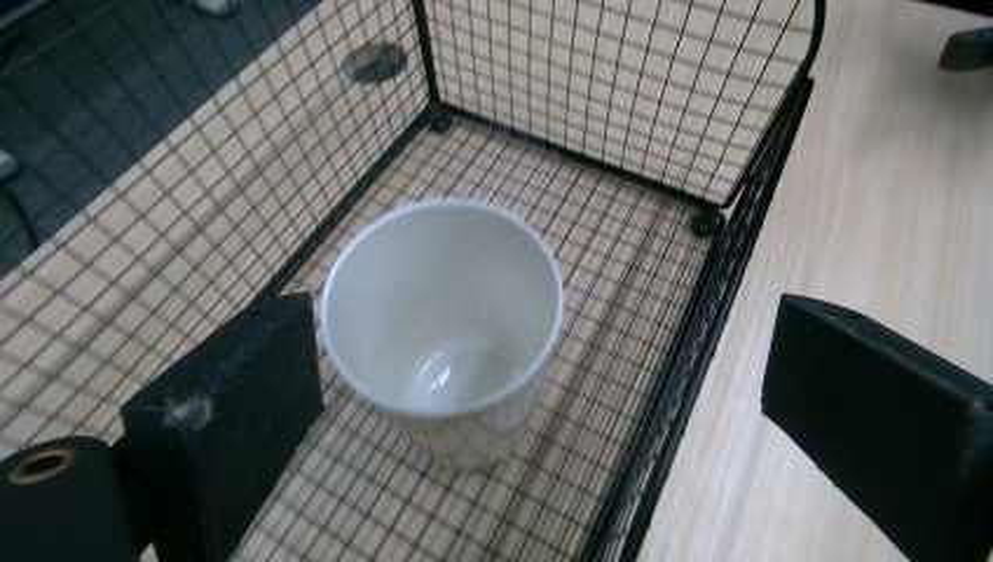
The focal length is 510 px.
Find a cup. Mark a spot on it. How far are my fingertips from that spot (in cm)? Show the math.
Where the fingertips would meet: at (540, 315), depth ≈ 11.4 cm
Cup: at (441, 321), depth ≈ 24.0 cm
Ahead = object depth - fingertip depth = 24.0 - 11.4 = 12.6 cm
Right of the fingertips ≈ -3.6 cm
Down from the fingertips ≈ 1.2 cm
Distance = sqrt(ahead^2 + right^2 + down^2) = sqrt(12.6^2 + (-3.6)^2 + 1.2^2) = 13.2 cm
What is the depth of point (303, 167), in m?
0.327
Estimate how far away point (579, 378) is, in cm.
25.1
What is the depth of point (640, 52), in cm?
37.6
